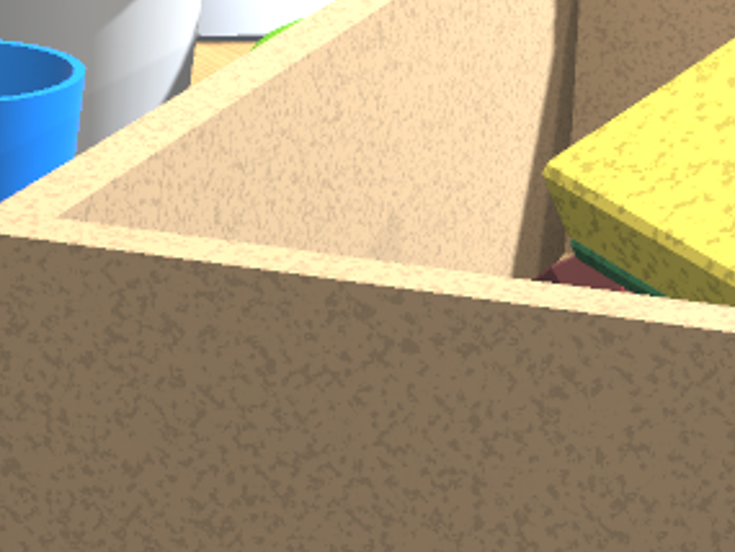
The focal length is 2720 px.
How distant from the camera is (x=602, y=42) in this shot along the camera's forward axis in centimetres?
81.2

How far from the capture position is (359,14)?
61.3 cm

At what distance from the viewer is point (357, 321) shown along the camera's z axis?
0.433m

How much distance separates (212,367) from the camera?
0.444 meters

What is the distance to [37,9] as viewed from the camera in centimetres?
79.5

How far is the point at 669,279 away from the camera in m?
0.593
